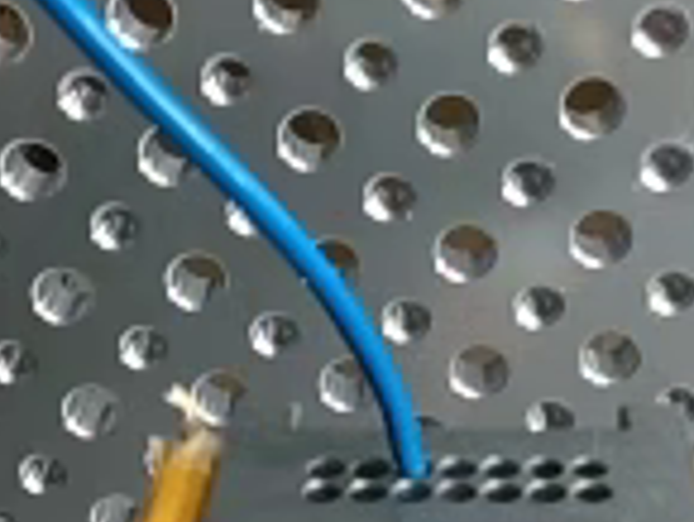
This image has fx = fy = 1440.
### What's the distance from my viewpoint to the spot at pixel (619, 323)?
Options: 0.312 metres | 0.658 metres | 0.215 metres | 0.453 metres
0.215 metres

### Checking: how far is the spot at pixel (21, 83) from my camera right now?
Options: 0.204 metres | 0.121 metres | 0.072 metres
0.204 metres

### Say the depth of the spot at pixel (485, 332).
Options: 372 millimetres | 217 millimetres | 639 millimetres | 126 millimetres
217 millimetres

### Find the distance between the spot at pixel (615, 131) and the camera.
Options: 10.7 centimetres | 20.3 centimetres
20.3 centimetres

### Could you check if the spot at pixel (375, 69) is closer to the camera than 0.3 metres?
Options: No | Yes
Yes

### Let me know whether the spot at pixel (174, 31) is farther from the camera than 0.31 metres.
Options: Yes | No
No

